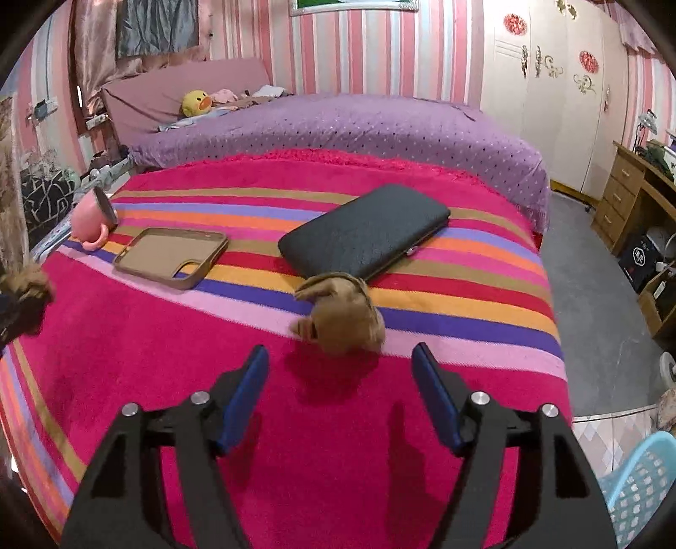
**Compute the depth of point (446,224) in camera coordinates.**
approx. 23.1 cm

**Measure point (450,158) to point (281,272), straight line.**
approx. 77.0 cm

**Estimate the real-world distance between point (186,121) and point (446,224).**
approx. 178.8 cm

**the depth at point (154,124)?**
approx. 121.6 cm

